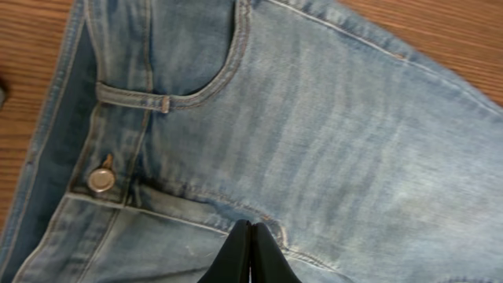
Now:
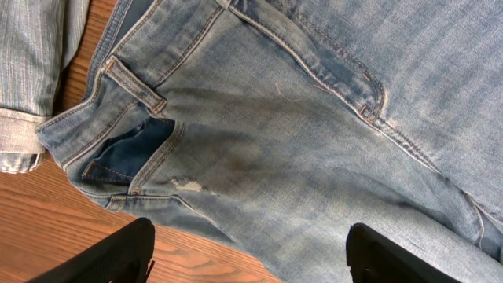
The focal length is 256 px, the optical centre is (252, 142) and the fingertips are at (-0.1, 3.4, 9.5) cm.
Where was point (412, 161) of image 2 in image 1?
[319, 270]
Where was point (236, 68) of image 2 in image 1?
[146, 247]
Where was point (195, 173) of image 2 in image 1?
out of view
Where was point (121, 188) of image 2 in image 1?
out of view
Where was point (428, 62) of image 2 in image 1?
[309, 192]
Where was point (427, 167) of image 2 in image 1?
[331, 272]
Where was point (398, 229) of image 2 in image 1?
out of view
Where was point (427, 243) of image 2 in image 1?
out of view
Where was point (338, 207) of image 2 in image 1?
out of view
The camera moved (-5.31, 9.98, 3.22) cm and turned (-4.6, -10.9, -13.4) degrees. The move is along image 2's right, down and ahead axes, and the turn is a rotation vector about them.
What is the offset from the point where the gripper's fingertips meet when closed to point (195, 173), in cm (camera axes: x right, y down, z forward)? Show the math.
Same point in image 1: out of view, so can't triangulate
Depth ~ 22.5 cm
Right of the camera = (x - centre x) * depth / focal length = (195 - 252) * 22.5 / 256 = -5.0 cm
Down from the camera = (y - centre y) * depth / focal length = (173 - 142) * 22.5 / 256 = 2.7 cm
Offset = (right, down, depth) - fingertips = (-5.0, 2.7, 22.5) - (-0.1, 3.4, 9.5) = (-4.9, -0.7, 13.0) cm
Between the fingers? no
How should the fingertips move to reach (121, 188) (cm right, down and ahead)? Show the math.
Same point in image 1: out of view, so can't triangulate
Depth ~ 22.7 cm
Right of the camera ~ -11.8 cm
Down from the camera ~ 4.1 cm
Offset = (right, down, depth) - fingertips = (-11.8, 4.1, 22.7) - (-0.1, 3.4, 9.5) = (-11.7, 0.7, 13.2) cm
Between the fingers? no
